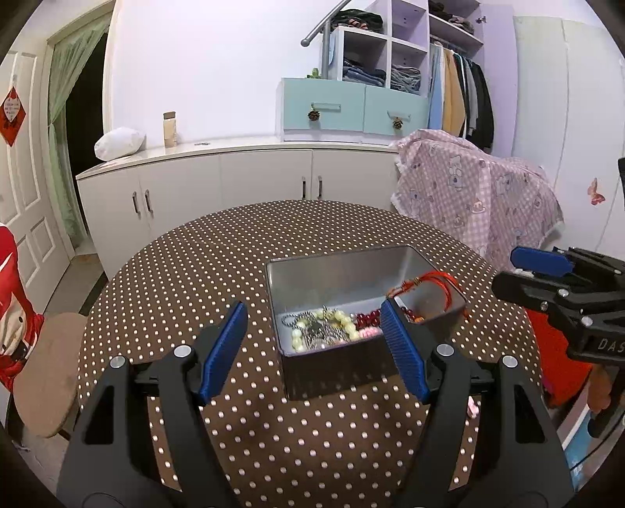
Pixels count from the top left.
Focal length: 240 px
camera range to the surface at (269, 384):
16.0 cm
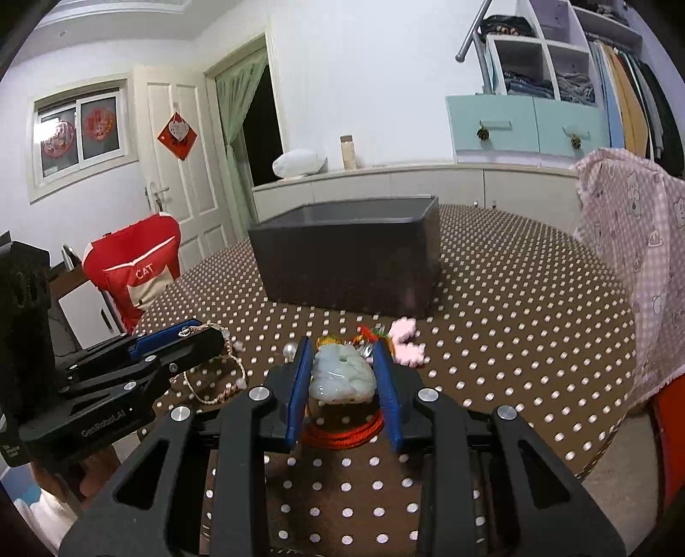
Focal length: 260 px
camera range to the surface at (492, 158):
84.5 cm
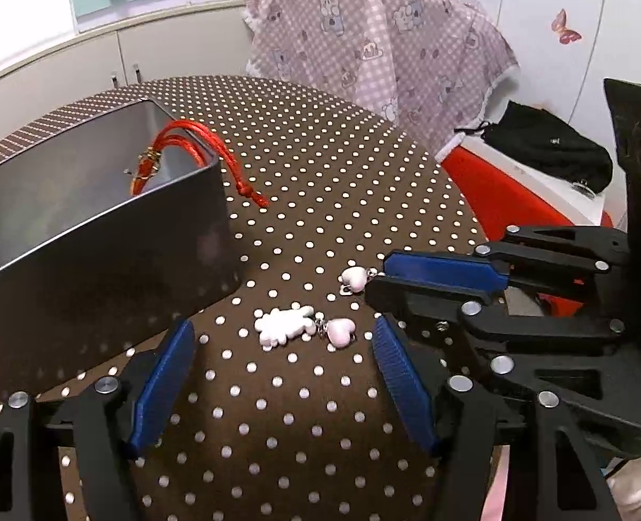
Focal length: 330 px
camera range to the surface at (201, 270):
12.1 cm
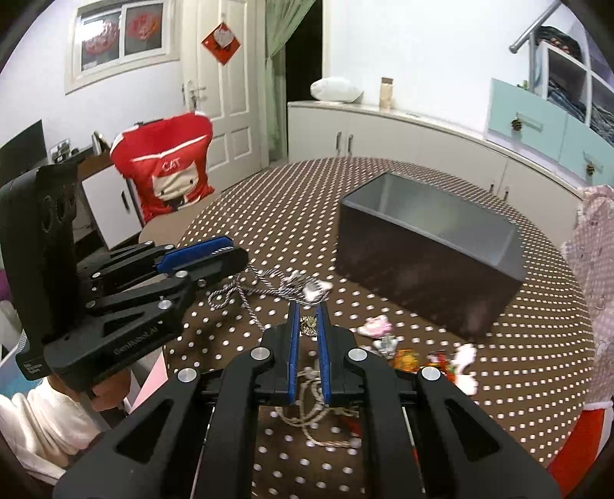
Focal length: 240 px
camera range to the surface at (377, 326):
15.2 cm
